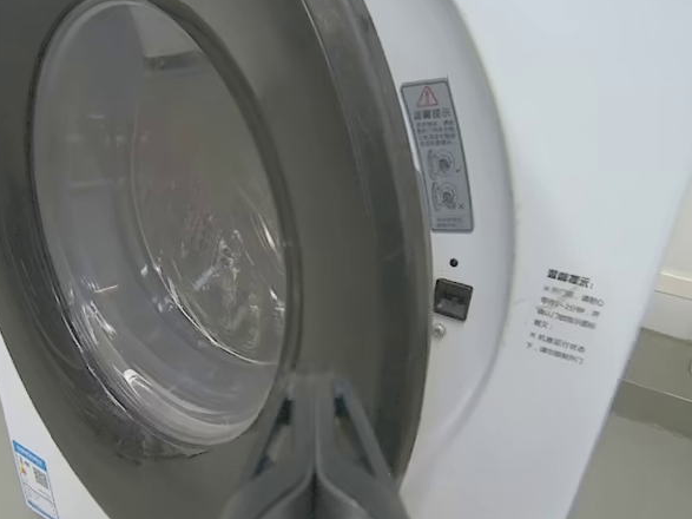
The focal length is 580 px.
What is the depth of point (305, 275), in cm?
28.3
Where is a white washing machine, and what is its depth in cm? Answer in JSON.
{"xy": [335, 89], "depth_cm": 23.1}
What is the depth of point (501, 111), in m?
0.304
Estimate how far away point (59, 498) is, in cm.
77.1
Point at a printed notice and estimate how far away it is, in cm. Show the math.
Position in the image: (565, 313)
Edge pixels: (554, 357), (579, 275)
Size in the image = √((579 − 554)² + (357 − 275)²) = 86 px
Real size ≈ 5.0 cm
Distance from the camera = focal length × real size ÷ size in the image = 580 × 5.0 ÷ 86 = 33.7 cm
